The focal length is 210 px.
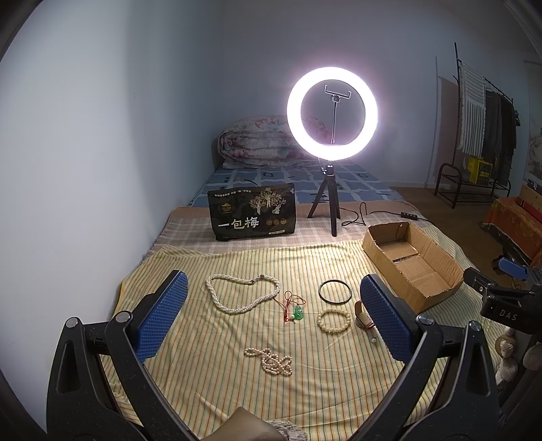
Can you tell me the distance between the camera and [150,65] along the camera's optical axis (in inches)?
17.75

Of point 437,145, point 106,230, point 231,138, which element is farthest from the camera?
point 437,145

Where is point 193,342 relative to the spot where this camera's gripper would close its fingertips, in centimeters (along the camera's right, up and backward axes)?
(-13.5, -18.8, -16.5)

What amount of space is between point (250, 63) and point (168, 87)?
1.175m

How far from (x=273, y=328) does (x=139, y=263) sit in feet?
1.315

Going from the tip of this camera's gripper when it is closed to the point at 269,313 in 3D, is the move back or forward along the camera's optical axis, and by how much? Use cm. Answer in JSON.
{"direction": "forward", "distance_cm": 23.3}

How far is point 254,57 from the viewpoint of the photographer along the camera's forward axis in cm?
140.9

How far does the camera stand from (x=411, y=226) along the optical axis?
0.509 meters

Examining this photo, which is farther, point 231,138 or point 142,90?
point 231,138

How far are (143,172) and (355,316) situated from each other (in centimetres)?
64.1

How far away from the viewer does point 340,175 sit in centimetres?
119.1

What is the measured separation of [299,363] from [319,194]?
1.602ft

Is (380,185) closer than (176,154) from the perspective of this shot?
No

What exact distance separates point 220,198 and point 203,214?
0.209 meters

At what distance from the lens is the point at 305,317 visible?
35.3cm

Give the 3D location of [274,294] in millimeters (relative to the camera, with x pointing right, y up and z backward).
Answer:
(6, -162, -400)

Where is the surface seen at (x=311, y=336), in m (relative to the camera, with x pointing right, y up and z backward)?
(0.070, -0.212, -0.314)

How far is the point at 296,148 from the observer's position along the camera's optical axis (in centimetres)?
129.5

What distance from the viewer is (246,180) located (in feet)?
3.618

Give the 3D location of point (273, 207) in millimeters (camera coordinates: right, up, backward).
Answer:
(5, 18, -577)

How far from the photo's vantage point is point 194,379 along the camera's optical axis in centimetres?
23.3

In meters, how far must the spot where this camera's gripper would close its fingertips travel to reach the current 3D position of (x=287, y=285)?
0.323

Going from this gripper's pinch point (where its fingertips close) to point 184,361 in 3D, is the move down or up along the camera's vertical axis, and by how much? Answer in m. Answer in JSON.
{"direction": "down", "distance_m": 0.208}

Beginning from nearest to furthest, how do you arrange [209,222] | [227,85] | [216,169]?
[209,222] → [216,169] → [227,85]

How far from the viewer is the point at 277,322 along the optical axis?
34.4cm

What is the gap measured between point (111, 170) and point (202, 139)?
754 mm
